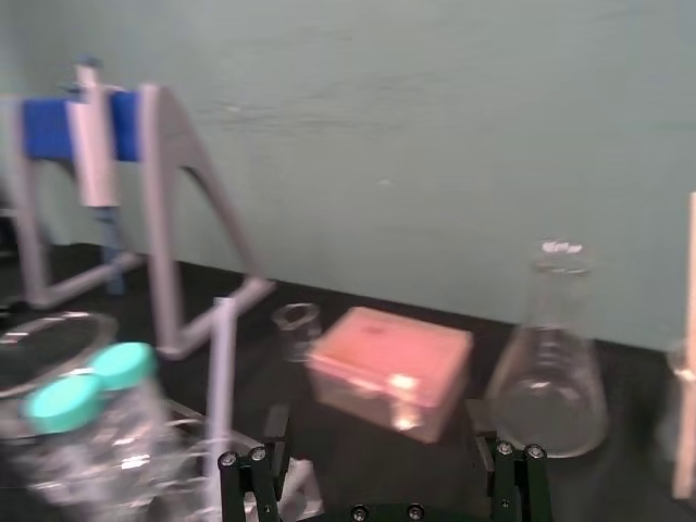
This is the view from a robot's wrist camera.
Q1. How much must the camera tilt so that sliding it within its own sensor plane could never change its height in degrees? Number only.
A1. 63

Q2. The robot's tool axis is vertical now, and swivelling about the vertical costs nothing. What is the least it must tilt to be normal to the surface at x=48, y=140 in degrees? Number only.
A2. 77

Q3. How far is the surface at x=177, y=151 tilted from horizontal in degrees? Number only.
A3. 88

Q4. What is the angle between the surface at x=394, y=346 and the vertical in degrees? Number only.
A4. 88

